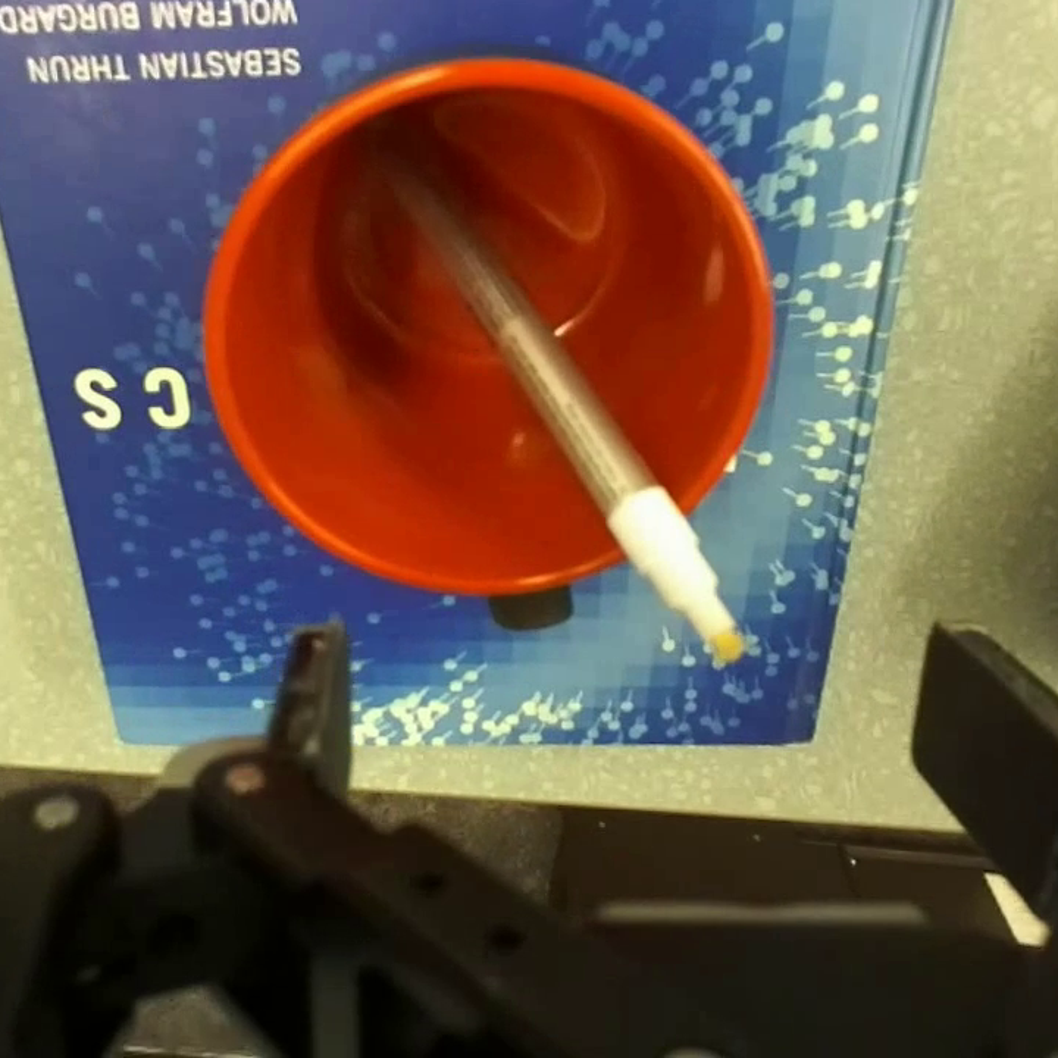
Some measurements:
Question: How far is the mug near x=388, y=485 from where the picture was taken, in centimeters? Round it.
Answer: roughly 21cm

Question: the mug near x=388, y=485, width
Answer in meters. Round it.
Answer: roughly 0.09m

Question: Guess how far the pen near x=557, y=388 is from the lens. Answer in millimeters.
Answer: roughly 187mm

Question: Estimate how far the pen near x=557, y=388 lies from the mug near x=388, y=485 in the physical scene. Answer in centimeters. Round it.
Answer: roughly 4cm

